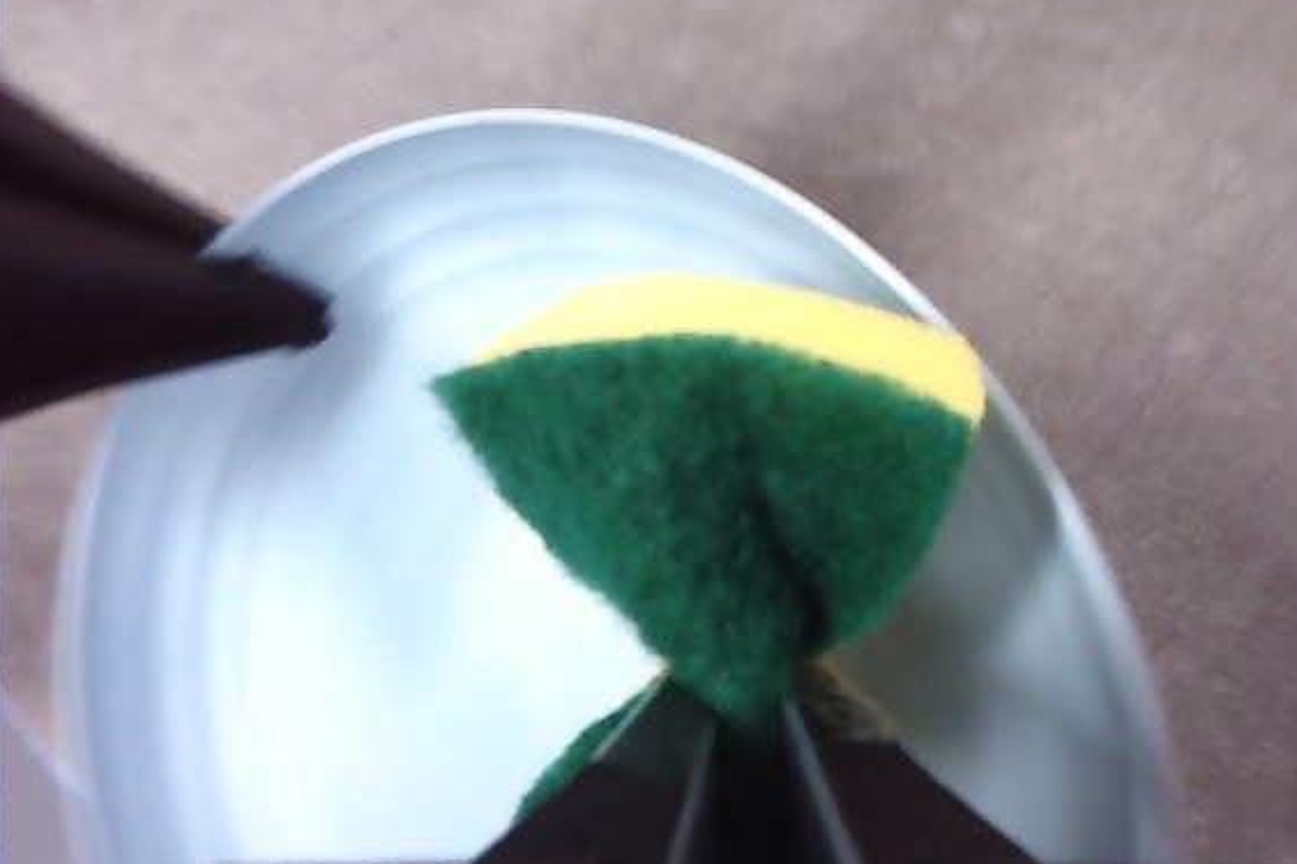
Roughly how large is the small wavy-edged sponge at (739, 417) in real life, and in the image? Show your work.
Physical size ≈ 5.2 cm
Edge pixels: (578, 576), (854, 305)
Size in pixels = √((854 - 578)² + (576 - 305)²) = 387 px
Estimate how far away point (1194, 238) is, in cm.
35.2
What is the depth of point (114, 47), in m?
0.530
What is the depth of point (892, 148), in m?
0.393
